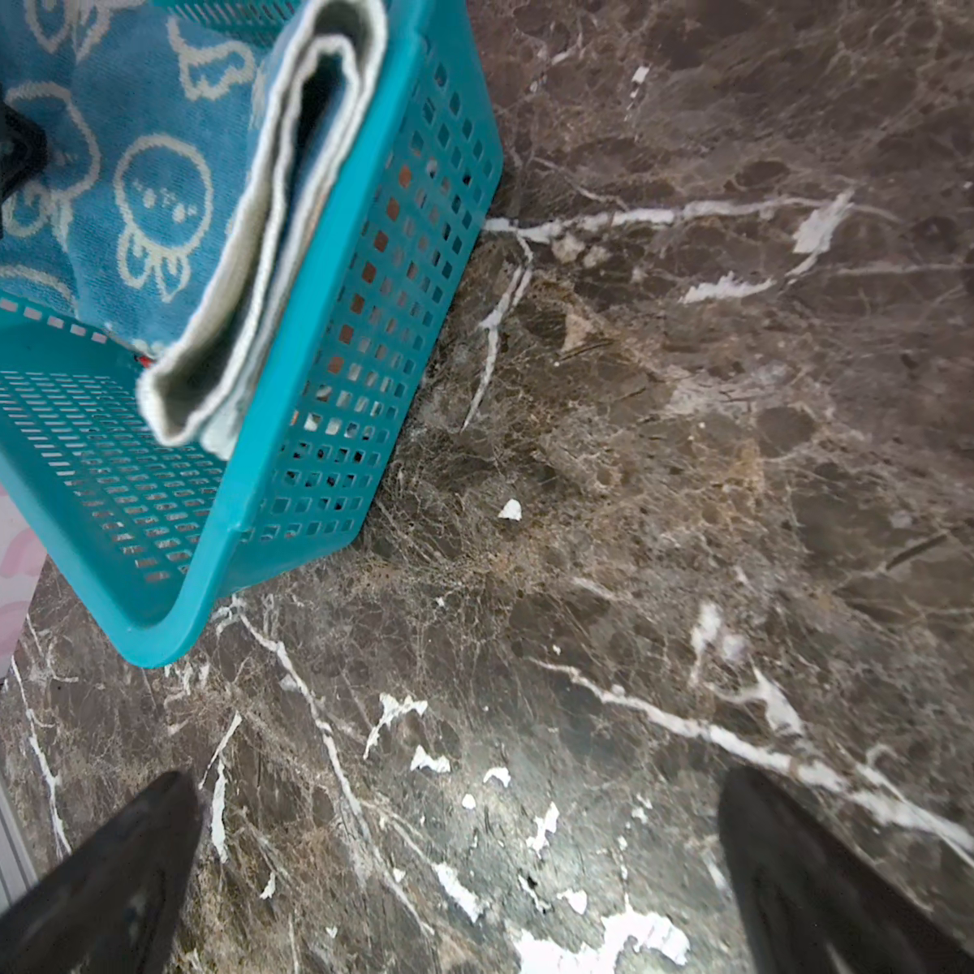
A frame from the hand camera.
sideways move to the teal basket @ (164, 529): 12.9 centimetres to the left.
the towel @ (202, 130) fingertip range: 27.4 centimetres.
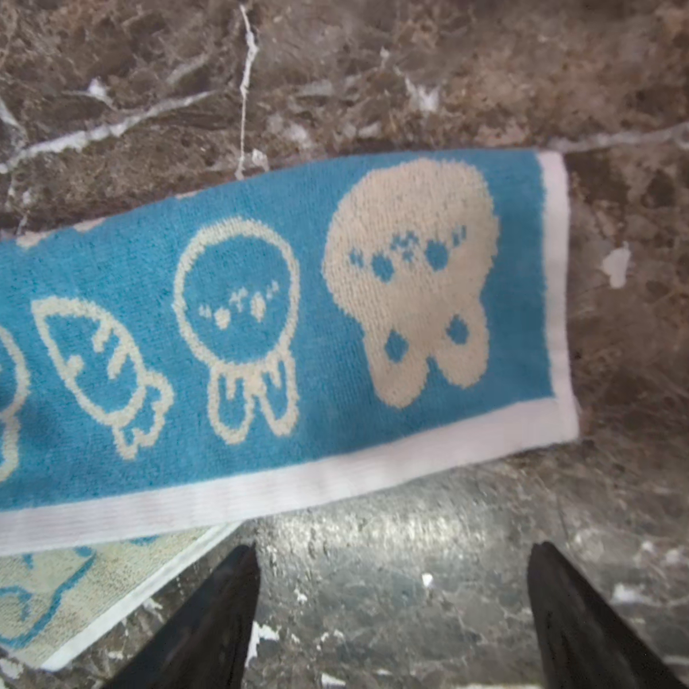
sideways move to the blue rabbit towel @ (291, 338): 3.0 centimetres to the left.
